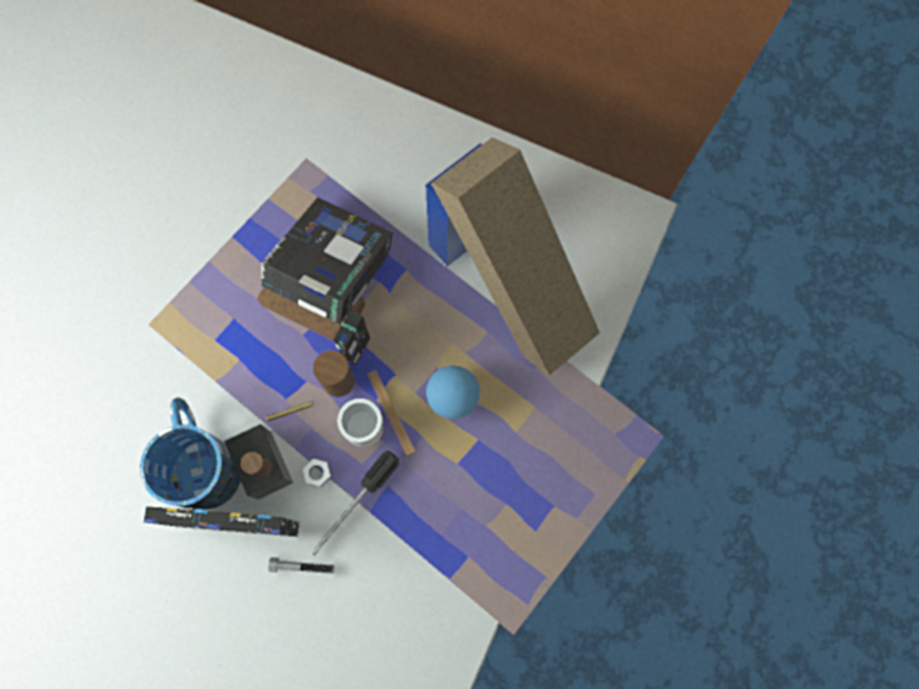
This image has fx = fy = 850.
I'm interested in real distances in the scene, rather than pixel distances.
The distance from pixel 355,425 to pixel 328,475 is 0.060 metres.
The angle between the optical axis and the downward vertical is 14°.
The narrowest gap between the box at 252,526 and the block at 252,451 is 0.019 metres.
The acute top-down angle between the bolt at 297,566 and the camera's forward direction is 89°.
